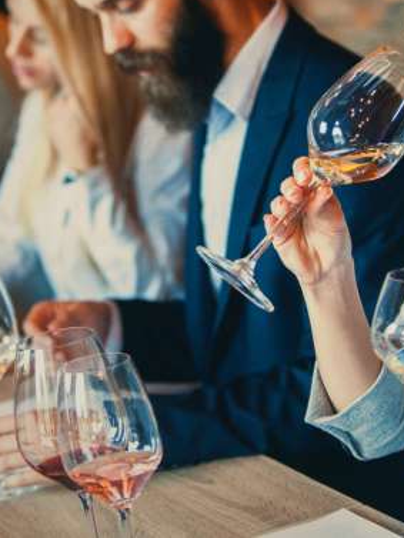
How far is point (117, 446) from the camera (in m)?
1.23
